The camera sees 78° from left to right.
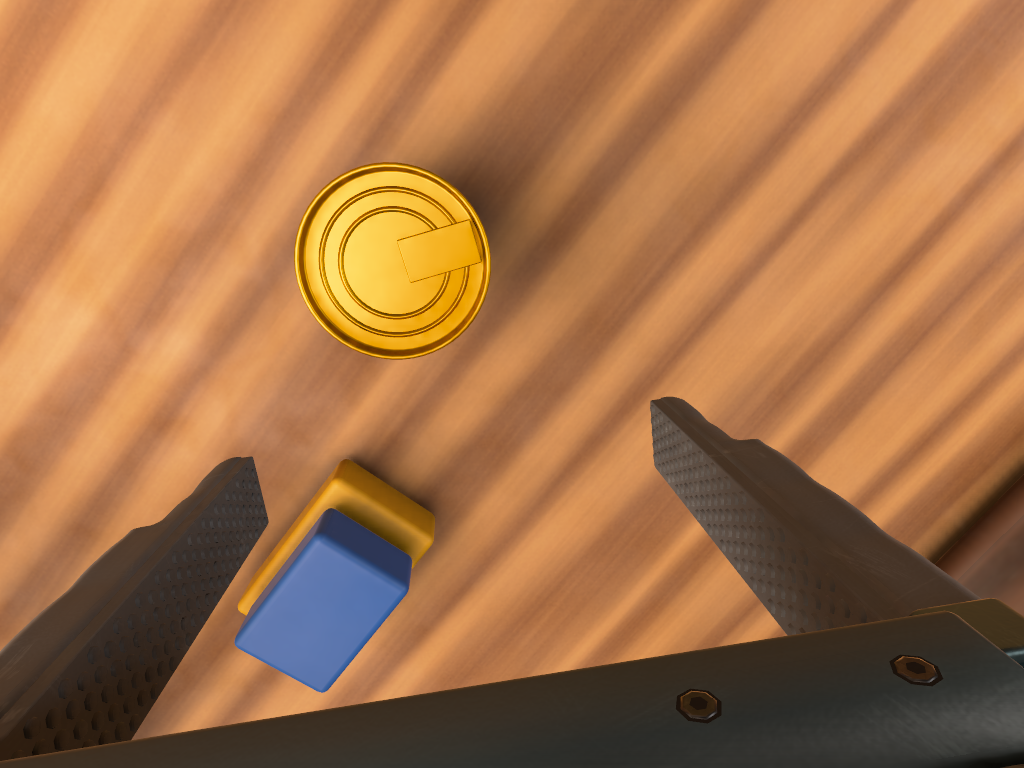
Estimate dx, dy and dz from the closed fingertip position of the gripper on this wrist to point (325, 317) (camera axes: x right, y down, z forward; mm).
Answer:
(-43, -47, -2)

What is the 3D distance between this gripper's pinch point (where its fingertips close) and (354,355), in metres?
0.131

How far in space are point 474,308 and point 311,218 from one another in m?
0.058

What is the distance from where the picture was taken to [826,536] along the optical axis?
114 millimetres

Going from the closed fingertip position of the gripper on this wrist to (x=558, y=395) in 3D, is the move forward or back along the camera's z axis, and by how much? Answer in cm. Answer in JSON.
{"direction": "forward", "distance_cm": 12.4}

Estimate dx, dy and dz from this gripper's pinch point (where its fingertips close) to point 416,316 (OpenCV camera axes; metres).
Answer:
(-0.014, -0.048, 0.001)

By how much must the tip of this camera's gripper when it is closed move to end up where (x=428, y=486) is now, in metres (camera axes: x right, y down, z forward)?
(-0.028, 0.030, 0.131)

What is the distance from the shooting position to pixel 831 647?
7.3cm

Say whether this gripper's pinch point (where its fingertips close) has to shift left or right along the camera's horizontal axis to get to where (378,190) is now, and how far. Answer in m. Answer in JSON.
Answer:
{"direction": "left", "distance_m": 0.024}

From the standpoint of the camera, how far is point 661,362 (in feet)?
1.082

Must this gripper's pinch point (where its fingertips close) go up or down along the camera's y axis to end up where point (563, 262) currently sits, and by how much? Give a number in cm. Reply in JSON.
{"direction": "up", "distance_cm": 8.6}

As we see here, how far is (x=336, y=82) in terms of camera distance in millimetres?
282

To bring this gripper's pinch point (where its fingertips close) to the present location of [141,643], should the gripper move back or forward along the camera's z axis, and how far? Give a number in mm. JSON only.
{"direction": "back", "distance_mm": 80}

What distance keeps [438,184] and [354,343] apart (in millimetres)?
57

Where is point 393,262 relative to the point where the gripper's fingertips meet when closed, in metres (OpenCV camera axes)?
(-0.021, -0.064, -0.005)

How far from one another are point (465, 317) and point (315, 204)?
0.058 meters

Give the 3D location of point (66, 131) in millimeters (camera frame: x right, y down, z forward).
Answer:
(-197, -112, 277)

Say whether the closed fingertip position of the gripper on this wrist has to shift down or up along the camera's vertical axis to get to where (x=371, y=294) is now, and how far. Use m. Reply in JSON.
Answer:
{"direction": "up", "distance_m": 0.054}

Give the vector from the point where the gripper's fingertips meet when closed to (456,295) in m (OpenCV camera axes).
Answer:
(-0.001, -0.054, 0.000)

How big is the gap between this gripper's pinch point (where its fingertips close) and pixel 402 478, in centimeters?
13.7
